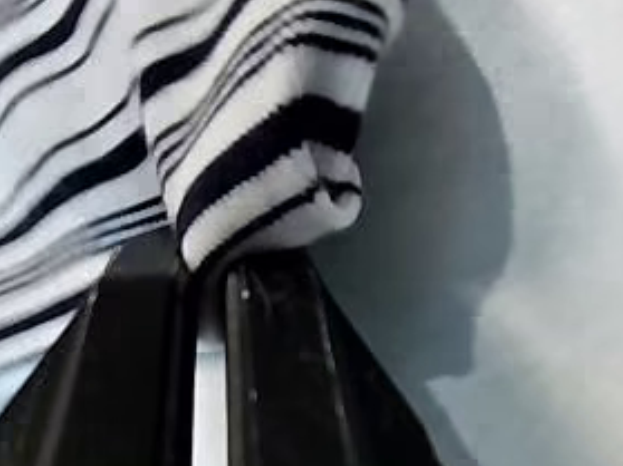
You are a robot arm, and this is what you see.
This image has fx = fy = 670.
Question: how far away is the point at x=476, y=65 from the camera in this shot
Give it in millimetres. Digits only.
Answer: 95

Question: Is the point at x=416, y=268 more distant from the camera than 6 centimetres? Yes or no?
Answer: Yes

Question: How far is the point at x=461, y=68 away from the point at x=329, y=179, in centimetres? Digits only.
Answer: 3.1

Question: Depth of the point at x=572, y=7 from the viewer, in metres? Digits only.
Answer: 0.091

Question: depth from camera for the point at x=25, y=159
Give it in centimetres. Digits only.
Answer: 12.1

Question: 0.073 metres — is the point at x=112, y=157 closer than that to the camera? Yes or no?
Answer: No

